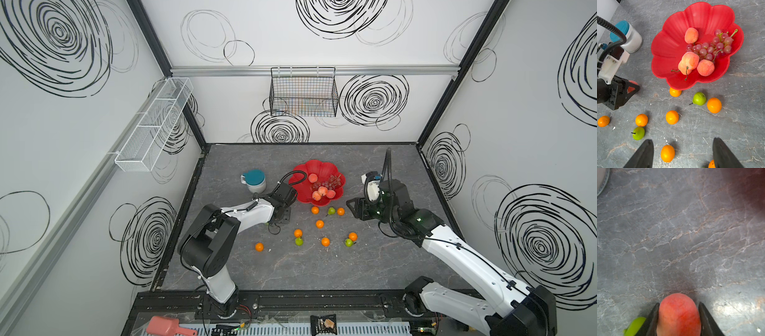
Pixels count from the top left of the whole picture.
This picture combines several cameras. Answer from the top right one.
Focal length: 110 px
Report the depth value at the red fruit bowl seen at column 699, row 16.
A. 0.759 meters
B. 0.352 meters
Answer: B
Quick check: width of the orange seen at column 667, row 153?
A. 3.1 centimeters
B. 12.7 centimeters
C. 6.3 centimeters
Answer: A
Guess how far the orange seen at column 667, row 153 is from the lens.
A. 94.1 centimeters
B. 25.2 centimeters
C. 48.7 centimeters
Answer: B
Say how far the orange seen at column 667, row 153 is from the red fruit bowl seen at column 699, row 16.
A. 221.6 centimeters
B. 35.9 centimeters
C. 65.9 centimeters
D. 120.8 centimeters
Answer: B
